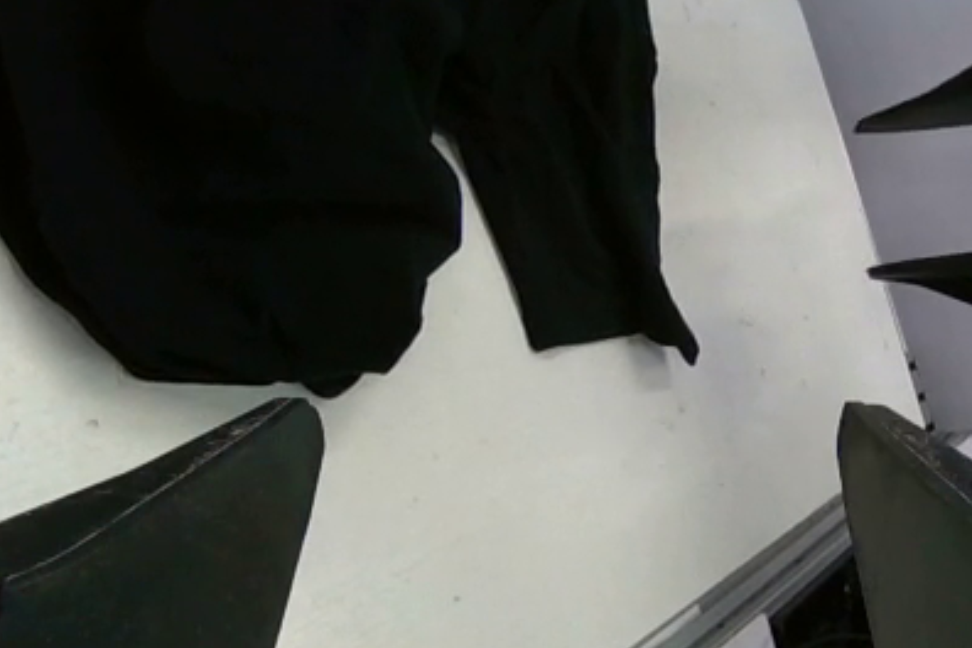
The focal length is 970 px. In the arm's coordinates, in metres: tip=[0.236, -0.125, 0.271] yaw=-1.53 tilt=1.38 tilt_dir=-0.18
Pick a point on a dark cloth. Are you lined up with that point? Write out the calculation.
Dark cloth: at (209, 55)
Where the gripper would land if lowered vertically: (8, 572)
Error right in the image ~ 0.009 m
Error up in the image ~ 0.181 m
Image right, in the arm's axes = (cos(yaw), sin(yaw)) = (cos(-1.53), sin(-1.53)) = (0.041, -0.999)
Image up, in the arm's axes = (-sin(yaw), cos(yaw)) = (0.999, 0.041)
Move = error right * image right + error up * image up = 0.009 * (0.041, -0.999) + 0.181 * (0.999, 0.041) = (0.181, -0.002) m
New position = tip + move = (0.236, -0.125) + (0.181, -0.002) = (0.417, -0.127) m
Distance to move = sqrt(0.181**2 + (-0.002)**2) = 0.181 m
Lined up (within 0.02 m)? 0.181 >= 0.02, so no
